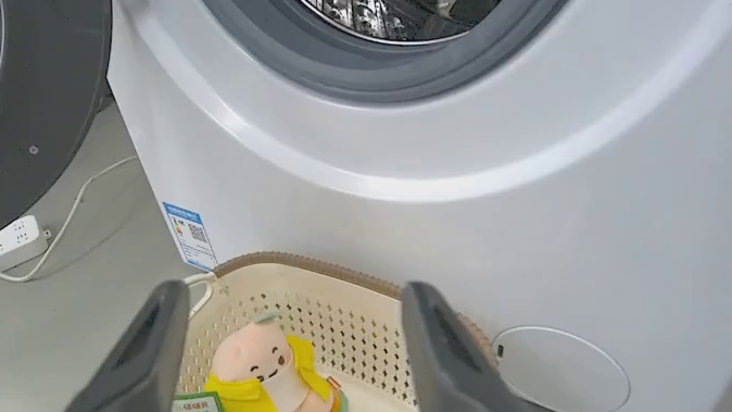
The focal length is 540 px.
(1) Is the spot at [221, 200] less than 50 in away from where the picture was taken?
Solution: Yes
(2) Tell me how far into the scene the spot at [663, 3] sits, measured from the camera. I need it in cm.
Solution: 31.6 cm
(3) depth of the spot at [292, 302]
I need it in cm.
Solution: 56.9 cm
